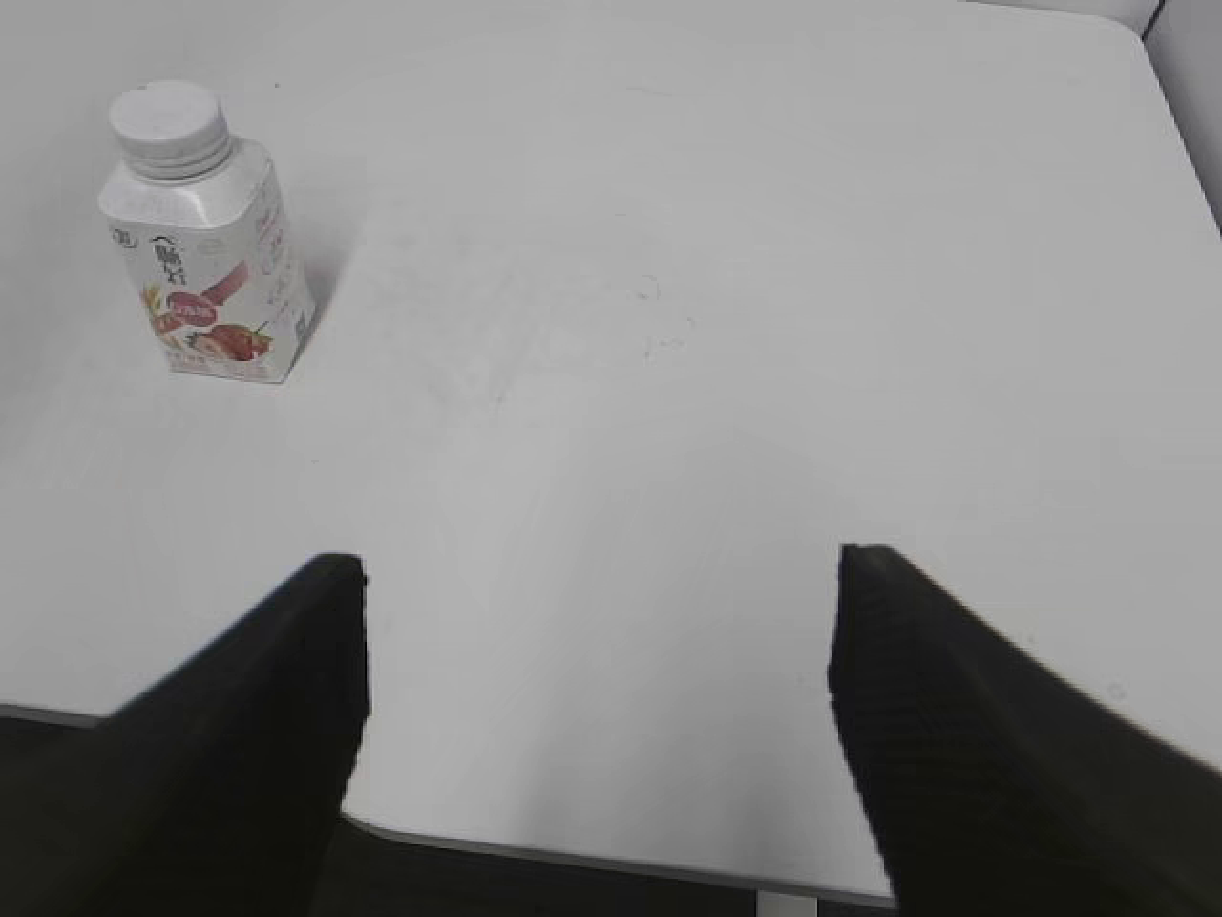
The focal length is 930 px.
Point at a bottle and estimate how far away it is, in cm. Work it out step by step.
Pixel: (207, 258)
Edge pixels: (152, 85), (251, 380)
Span in pixels = √((251 - 152)² + (380 - 85)²) = 311 px
Real span ≈ 12.9 cm
Depth = focal length · real span / span in pixels = 930 · 12.9 / 311 = 38.6 cm
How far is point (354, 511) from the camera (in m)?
0.40
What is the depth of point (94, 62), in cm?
57.3
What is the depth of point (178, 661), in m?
0.35
